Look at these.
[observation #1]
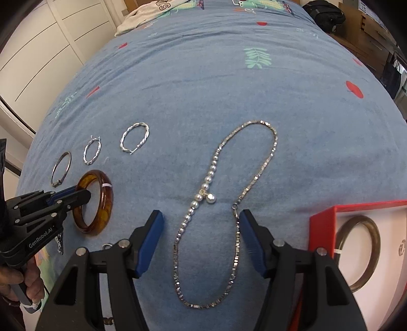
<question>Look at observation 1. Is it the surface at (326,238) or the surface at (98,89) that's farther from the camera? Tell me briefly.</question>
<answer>The surface at (98,89), I'd say.</answer>
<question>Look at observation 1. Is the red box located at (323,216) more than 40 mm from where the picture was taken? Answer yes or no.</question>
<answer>Yes</answer>
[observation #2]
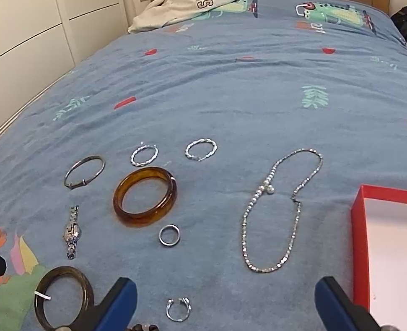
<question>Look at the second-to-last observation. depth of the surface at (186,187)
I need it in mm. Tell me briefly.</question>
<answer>Around 128 mm.</answer>
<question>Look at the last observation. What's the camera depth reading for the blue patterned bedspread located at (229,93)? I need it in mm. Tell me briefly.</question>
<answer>Approximately 445 mm.</answer>
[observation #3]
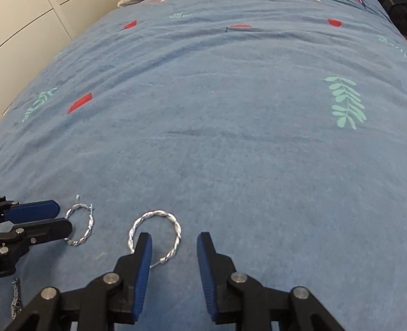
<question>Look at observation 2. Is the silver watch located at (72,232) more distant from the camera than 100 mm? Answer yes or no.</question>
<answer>Yes</answer>
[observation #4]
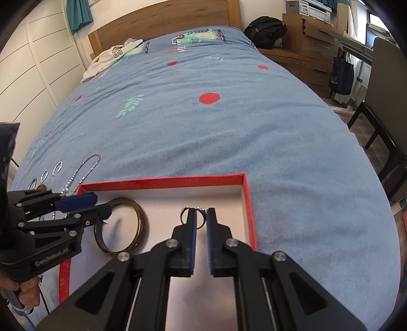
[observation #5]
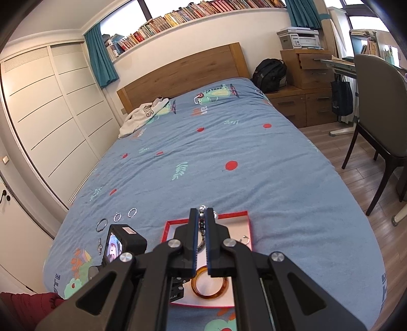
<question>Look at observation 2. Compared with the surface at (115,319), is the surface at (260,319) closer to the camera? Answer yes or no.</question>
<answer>No</answer>
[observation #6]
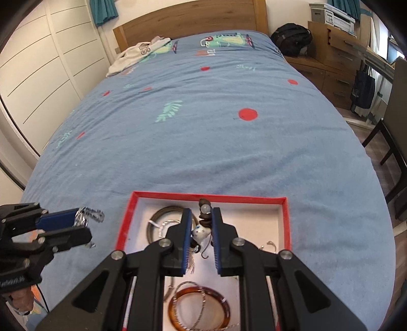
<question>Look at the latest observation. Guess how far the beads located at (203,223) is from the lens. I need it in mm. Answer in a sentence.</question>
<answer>That's 116 mm.</answer>
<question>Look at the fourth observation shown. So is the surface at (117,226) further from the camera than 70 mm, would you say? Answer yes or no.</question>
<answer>Yes</answer>
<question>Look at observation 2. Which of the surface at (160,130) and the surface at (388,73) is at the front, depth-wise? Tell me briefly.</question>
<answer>The surface at (160,130), by the look of it.</answer>
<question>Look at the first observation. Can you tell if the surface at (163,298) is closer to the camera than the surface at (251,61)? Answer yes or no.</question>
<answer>Yes</answer>
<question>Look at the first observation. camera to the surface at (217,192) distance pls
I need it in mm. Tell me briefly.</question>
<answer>Roughly 122 mm from the viewpoint.</answer>
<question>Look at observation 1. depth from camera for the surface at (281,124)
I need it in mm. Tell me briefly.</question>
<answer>139 mm.</answer>
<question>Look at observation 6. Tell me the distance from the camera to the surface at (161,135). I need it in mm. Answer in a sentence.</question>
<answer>The depth is 326 mm.</answer>
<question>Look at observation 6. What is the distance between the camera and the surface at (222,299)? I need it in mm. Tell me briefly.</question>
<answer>Looks like 131 mm.</answer>
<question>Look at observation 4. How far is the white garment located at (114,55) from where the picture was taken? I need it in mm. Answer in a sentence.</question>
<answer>That's 836 mm.</answer>
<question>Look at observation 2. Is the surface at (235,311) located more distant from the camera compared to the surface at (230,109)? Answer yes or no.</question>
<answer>No</answer>
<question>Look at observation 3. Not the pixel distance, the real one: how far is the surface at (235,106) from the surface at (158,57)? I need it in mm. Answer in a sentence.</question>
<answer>It comes to 170 mm.</answer>
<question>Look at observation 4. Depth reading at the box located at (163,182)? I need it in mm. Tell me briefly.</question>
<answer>149 mm, roughly.</answer>
